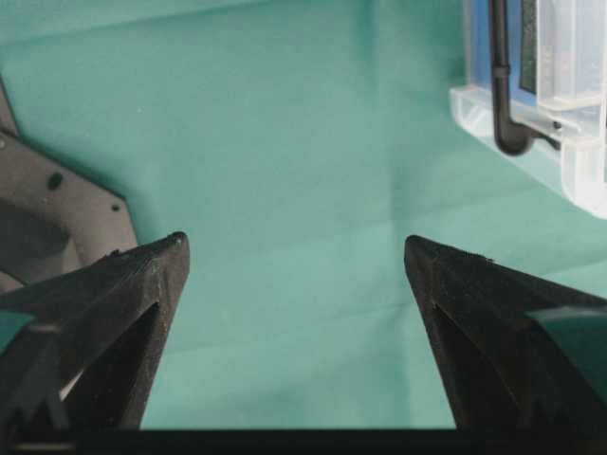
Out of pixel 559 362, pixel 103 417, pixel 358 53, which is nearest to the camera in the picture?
pixel 559 362

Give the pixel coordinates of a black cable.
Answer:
(502, 86)

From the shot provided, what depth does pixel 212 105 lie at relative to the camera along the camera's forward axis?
396 millimetres

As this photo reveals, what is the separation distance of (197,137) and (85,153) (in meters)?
0.073

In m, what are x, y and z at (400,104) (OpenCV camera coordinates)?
(0.074, -0.082, 0.416)

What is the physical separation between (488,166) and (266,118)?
0.169 metres

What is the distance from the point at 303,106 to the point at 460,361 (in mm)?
295

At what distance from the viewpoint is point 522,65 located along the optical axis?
0.331m

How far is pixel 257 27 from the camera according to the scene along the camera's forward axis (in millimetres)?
382

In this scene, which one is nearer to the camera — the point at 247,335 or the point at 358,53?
the point at 358,53

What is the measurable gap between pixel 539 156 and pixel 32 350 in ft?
0.969

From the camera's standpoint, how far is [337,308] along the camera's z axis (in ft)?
1.545

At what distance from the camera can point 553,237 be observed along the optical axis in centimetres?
47.7

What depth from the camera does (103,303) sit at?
0.109 meters

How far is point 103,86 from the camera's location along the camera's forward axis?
380 mm

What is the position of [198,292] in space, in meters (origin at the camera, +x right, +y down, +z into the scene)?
(-0.070, 0.051, 0.447)

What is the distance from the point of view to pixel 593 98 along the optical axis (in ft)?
0.864

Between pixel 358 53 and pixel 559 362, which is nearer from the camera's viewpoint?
pixel 559 362
